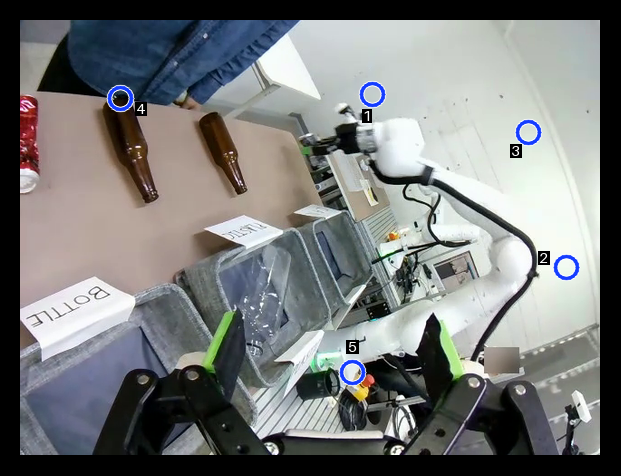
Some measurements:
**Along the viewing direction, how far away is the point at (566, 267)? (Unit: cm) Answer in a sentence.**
From the viewpoint of this photo, the point at (566, 267) is 313.6 cm away.

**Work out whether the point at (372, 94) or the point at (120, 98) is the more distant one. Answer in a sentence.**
Of the point at (372, 94) and the point at (120, 98), the one with the larger depth is the point at (372, 94).

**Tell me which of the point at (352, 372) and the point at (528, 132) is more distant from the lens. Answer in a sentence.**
Seen from the camera, of the point at (352, 372) and the point at (528, 132) the further one is the point at (528, 132).

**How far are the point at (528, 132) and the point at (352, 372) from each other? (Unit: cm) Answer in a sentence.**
The vector from the point at (528, 132) to the point at (352, 372) has a length of 366.9 cm.

